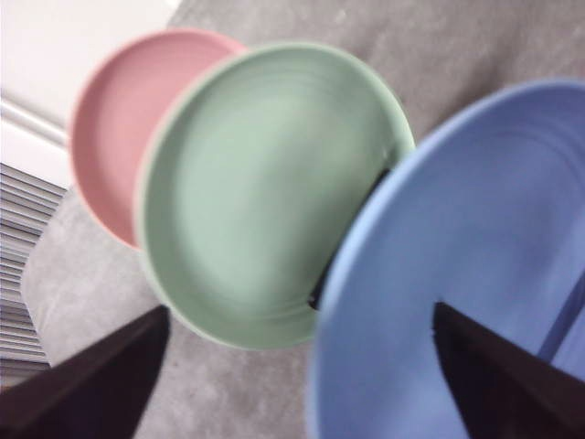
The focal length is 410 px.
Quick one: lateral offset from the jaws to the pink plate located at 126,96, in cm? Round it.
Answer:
Lining my fingers up with the pink plate located at 126,96 takes a sideways move of 14 cm left.
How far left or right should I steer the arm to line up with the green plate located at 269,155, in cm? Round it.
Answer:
Measured left/right from the fingertips, the green plate located at 269,155 sits 2 cm left.
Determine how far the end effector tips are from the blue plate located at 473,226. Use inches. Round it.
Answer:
Measured at the fingertips, my distance to the blue plate located at 473,226 is 4 in.
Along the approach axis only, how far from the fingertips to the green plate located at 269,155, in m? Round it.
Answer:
The remaining forward travel before the fingers are even with the green plate located at 269,155 is 0.16 m.
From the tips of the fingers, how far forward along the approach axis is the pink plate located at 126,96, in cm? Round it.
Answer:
The fingertips would come level with the pink plate located at 126,96 after a forward move of 25 cm.
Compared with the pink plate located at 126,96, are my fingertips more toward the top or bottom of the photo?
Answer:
The fingertips are nearer the bottom of the photo than the pink plate located at 126,96.
